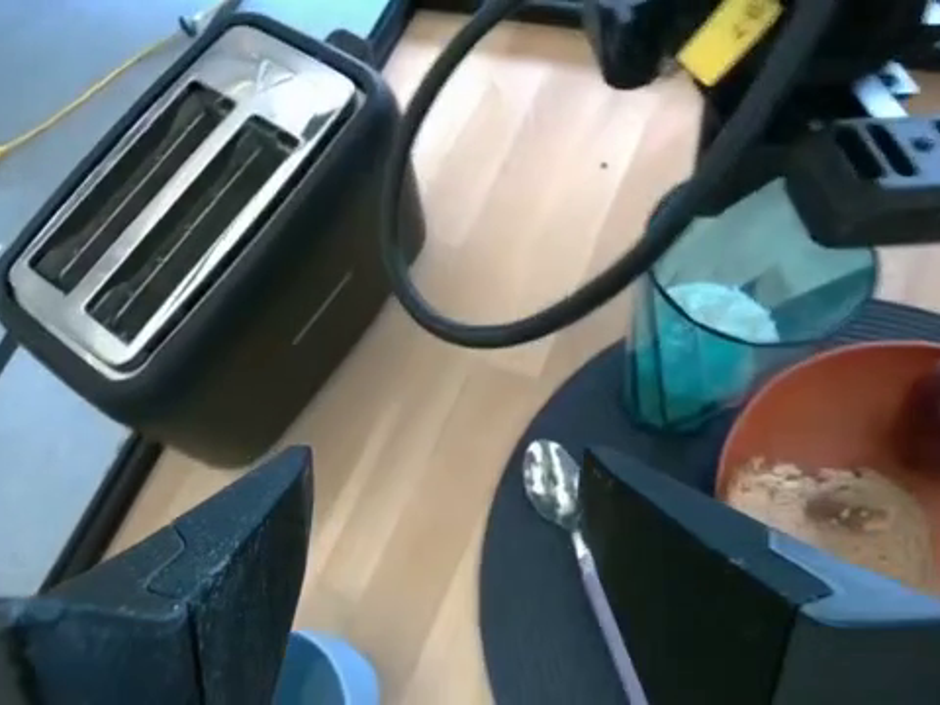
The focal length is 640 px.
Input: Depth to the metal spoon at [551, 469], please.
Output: 39.8 centimeters
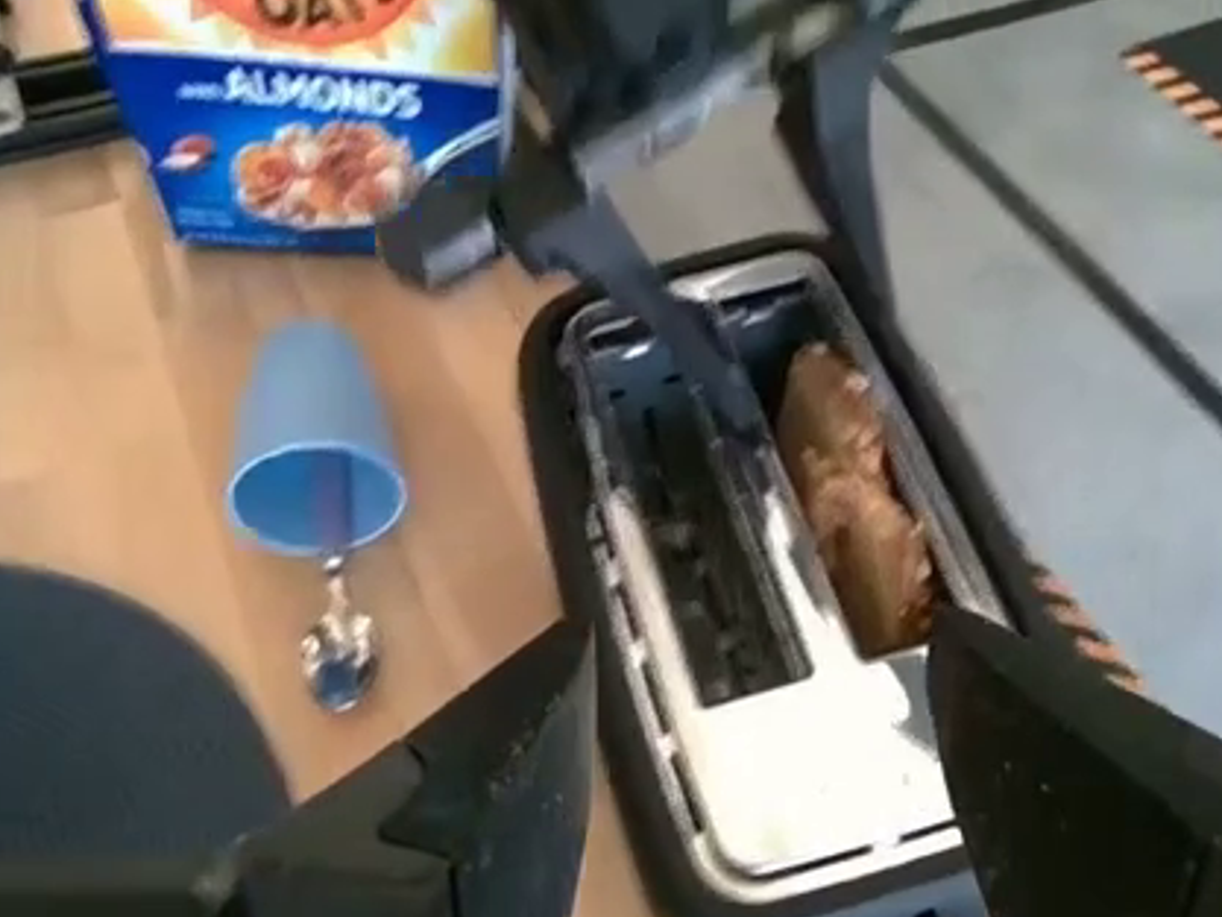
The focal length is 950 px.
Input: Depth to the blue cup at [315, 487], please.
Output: 47.7 centimeters
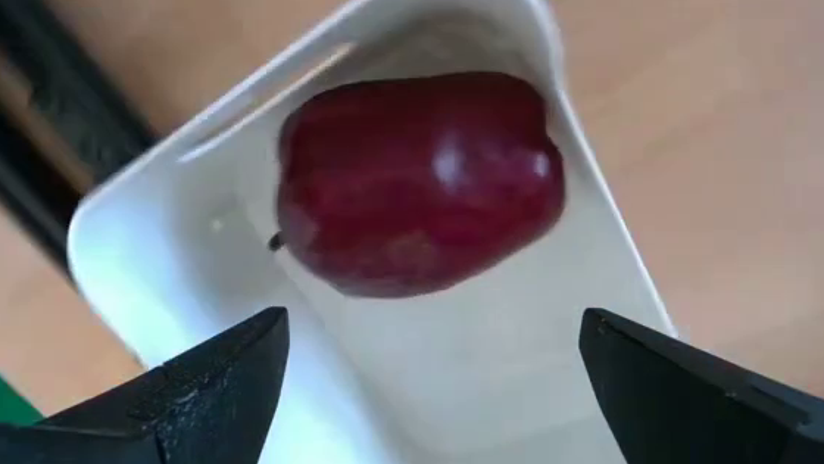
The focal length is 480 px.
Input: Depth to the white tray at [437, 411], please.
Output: 23.1 centimeters
